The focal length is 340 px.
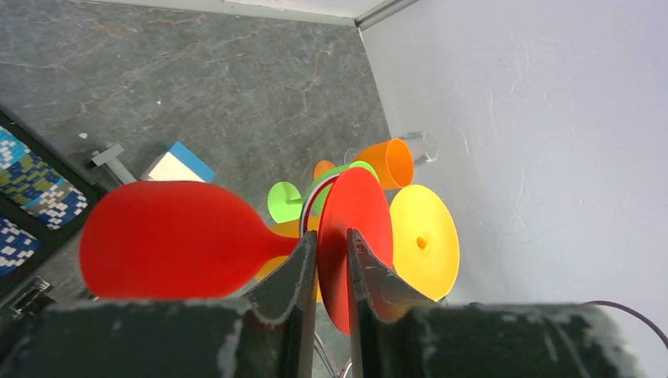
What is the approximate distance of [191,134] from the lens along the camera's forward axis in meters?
0.465

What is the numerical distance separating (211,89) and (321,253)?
0.443 m

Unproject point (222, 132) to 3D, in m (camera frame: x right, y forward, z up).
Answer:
(-0.173, 0.502, 0.085)

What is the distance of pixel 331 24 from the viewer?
2.419 feet

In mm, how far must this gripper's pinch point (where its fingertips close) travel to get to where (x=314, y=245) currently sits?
32

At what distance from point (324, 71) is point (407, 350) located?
715 mm

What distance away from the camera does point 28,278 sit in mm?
284

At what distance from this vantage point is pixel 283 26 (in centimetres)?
62.7

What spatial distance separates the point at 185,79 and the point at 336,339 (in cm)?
49.9

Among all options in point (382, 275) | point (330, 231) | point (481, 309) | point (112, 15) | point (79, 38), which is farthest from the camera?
point (112, 15)

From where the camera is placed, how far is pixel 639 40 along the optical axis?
57.3 cm

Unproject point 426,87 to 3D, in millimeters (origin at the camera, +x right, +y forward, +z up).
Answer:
(209, 816, 248)

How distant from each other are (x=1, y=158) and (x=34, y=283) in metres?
0.108

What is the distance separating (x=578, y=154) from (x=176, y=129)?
28.72 inches

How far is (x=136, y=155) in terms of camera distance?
0.408 metres

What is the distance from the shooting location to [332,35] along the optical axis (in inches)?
28.95

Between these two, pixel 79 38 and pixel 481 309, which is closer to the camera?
pixel 481 309

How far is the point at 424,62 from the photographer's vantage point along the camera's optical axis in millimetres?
800

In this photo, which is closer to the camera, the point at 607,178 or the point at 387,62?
the point at 607,178

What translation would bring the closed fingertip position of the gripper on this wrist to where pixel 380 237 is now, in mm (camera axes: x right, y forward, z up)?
(23, 24, -5)

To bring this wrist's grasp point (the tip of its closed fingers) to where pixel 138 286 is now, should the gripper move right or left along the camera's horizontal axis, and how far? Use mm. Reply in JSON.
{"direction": "left", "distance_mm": 77}

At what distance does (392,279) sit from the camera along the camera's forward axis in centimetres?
8.8

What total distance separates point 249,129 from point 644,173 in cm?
71.3

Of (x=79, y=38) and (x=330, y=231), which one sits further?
(x=79, y=38)

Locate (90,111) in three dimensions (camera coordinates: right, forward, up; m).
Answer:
(-0.279, 0.379, 0.088)

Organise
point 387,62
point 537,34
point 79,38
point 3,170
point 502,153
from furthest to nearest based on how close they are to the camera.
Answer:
point 387,62 > point 502,153 > point 537,34 > point 79,38 > point 3,170

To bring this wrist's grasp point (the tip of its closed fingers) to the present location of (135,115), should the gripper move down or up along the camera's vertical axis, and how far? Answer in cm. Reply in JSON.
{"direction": "up", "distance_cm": 11.0}
